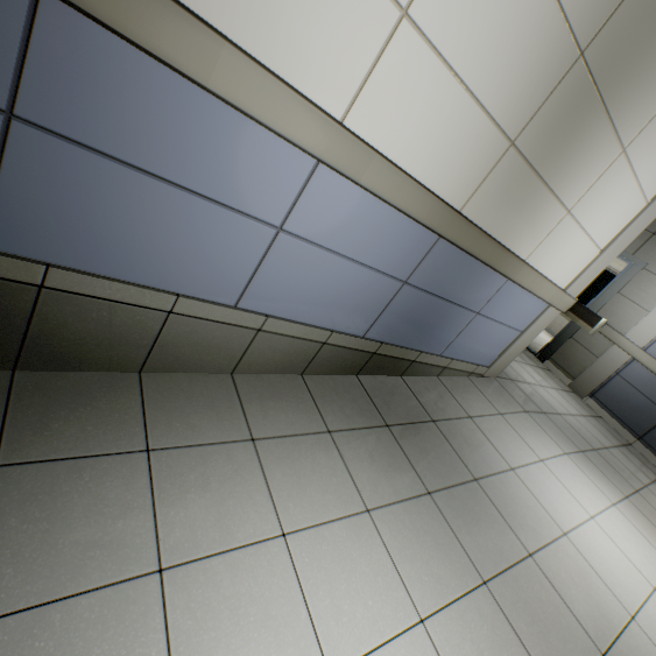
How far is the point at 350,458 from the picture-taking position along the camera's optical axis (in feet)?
7.25

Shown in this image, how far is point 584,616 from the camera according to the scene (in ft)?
6.78

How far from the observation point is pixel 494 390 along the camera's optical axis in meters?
3.83

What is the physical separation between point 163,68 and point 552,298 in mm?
3447

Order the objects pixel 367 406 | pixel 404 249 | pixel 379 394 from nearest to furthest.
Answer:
pixel 404 249, pixel 367 406, pixel 379 394

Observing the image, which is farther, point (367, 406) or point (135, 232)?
point (367, 406)

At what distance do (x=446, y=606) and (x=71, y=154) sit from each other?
2.42m

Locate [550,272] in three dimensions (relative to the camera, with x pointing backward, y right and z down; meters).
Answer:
(-3.15, 1.94, -0.49)

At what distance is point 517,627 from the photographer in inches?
72.4

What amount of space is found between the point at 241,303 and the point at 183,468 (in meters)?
0.84

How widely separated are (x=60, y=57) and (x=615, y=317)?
716cm

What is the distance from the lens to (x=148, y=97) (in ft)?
4.18

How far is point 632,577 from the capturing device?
98.7 inches

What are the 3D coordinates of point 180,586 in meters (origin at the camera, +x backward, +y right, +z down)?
(-1.38, -0.52, 0.92)

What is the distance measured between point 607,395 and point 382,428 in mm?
5098

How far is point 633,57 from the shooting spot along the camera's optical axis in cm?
198

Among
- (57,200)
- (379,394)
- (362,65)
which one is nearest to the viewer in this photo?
(57,200)

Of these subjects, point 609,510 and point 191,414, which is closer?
point 191,414

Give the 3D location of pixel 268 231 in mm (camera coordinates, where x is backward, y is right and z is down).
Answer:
(-1795, -283, -469)

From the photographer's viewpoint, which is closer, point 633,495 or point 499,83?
point 499,83

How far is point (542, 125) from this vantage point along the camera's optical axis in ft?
6.70

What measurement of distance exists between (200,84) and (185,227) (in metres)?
0.57

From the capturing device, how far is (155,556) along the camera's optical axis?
55.8 inches
